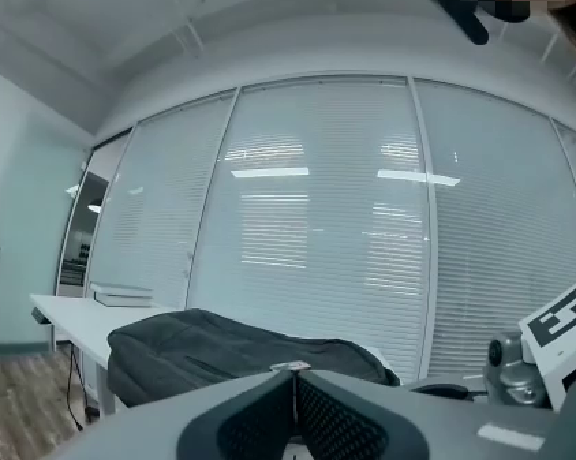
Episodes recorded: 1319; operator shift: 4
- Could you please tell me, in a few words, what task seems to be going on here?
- Unclear; gripper facing a dark fabric item
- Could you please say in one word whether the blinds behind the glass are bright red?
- No
- For this image, determine the depth of the surface at (292, 112). Give it in m.
- 1.208 metres
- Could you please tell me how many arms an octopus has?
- An octopus has eight arms.
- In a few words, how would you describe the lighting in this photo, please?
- Bright indoor light, cool tint
- Does the camera see the surface at (322, 220) at a greater distance than the dark bag @ (217, 341)?
- yes
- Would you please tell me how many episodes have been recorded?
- 1319 episodes have been recorded.
